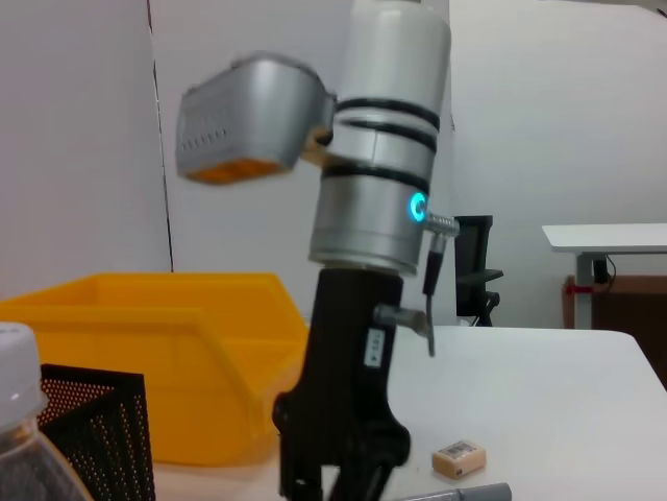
<question>Excluding the object nearer the left edge of the view, which one remains, the bottle seen at (35,474) or the eraser?
A: the eraser
B: the bottle</question>
<answer>A</answer>
<question>Suppose someone at the camera is told the bottle seen at (35,474) is rightward of the eraser. Were they told the truth?
A: yes
B: no</question>
<answer>B</answer>
